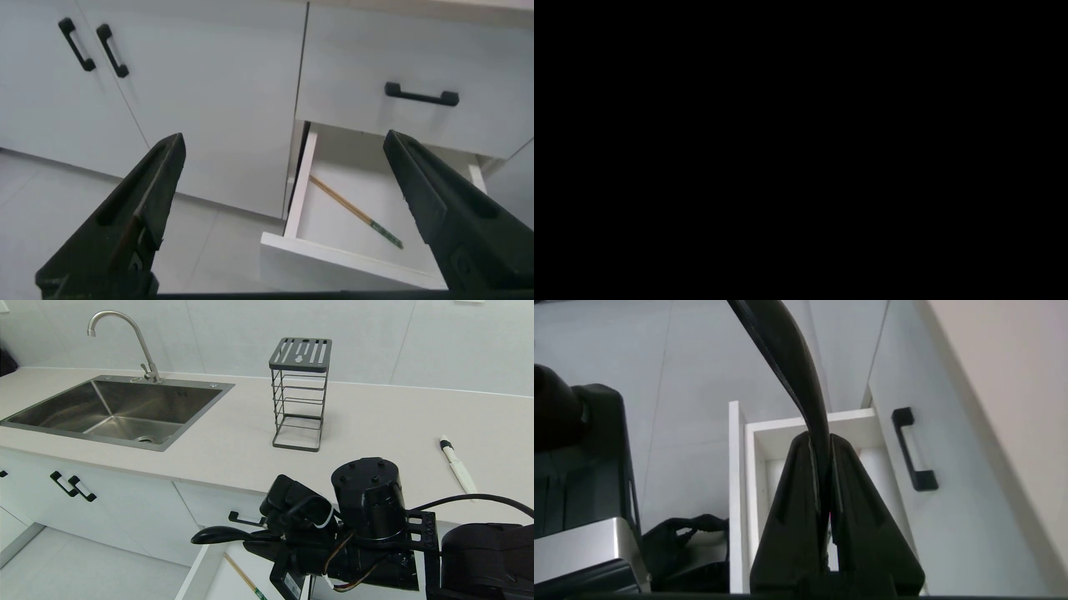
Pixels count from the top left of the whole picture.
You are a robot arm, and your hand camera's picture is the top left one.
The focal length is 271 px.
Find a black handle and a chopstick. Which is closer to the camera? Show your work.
Black handle: pixel (421, 94), depth ≈ 38.7 cm
Chopstick: pixel (355, 212), depth ≈ 57.5 cm
Compare the depths: 38.7 < 57.5
Closer: black handle
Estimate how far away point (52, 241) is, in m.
0.842
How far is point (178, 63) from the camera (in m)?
0.456
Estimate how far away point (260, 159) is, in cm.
59.5
